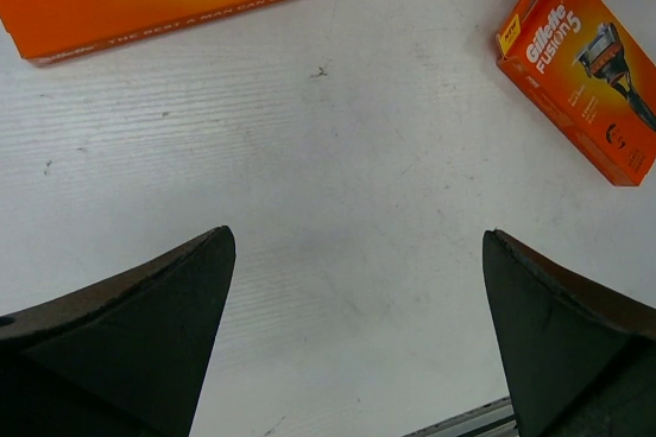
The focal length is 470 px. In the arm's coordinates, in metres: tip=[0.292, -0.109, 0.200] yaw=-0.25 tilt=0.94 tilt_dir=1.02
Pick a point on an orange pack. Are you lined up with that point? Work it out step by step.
Orange pack: pixel (569, 54)
Spot straight below the gripper: (269, 207)
Gap right in the image ≈ 0.238 m
Gap up in the image ≈ 0.126 m
Image right, in the arm's axes = (cos(yaw), sin(yaw)) = (cos(-0.25), sin(-0.25)) = (0.969, -0.247)
Image up, in the arm's axes = (-sin(yaw), cos(yaw)) = (0.247, 0.969)
Move = gap right × image right + gap up × image up = 0.238 × (0.969, -0.247) + 0.126 × (0.247, 0.969) = (0.262, 0.063) m
Goal = tip + move = (0.292, -0.109) + (0.262, 0.063) = (0.554, -0.046) m
Length of the move = √(0.262² + 0.063²) = 0.269 m
Lined up (within 0.02 m)? 0.269 ≥ 0.02, so no
